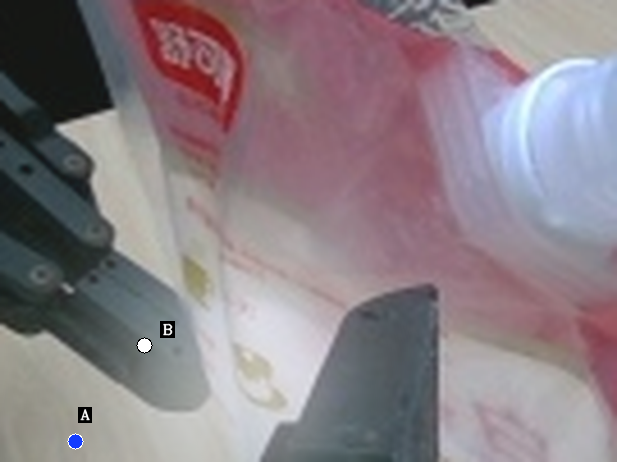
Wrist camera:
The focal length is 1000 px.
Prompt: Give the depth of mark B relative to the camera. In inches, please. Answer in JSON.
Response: {"result_in": 10.5}

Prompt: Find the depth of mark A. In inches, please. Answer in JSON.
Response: {"result_in": 13.9}

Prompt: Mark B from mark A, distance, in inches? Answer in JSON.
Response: {"result_in": 4.0}

